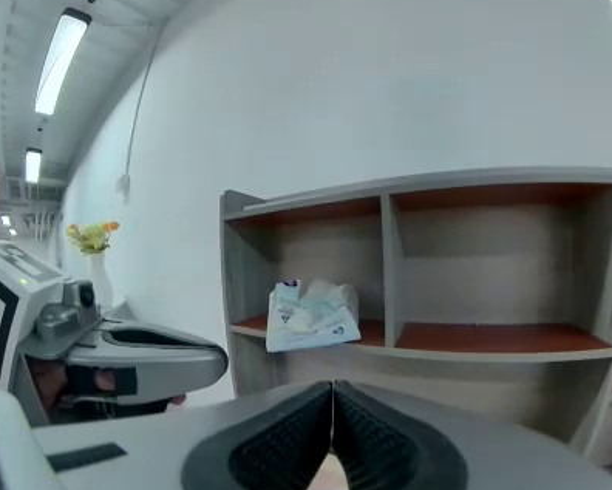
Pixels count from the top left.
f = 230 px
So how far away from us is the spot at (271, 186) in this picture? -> 56.4 cm.
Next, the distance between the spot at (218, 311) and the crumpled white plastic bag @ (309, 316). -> 42.8 cm.
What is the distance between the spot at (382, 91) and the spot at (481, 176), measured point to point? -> 31.2 cm.
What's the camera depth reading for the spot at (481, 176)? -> 22.6 cm.
